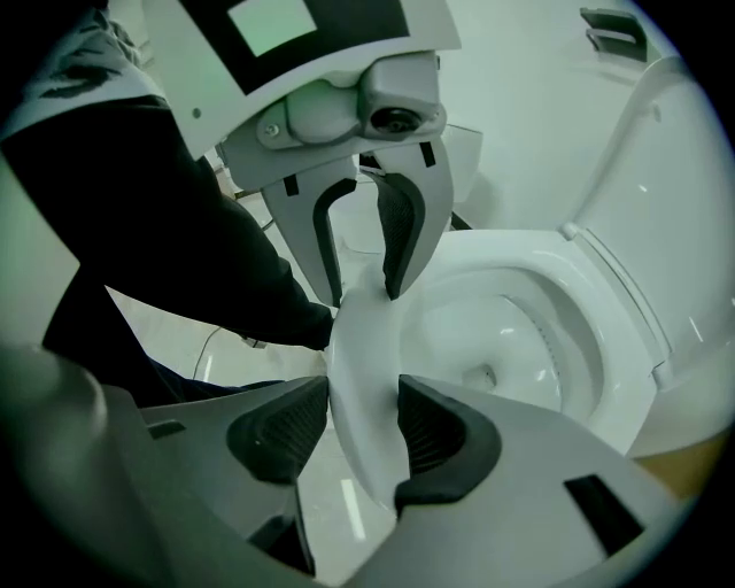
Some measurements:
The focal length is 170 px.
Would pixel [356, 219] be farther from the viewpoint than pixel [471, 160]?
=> Yes.
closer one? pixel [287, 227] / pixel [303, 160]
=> Pixel [303, 160] is in front.
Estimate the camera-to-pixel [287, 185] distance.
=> It's 7.7 centimetres away.
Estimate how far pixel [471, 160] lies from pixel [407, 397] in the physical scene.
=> ~81.6 centimetres
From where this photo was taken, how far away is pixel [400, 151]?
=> 7.7 centimetres or so.
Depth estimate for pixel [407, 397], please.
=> The depth is 8.3 centimetres.
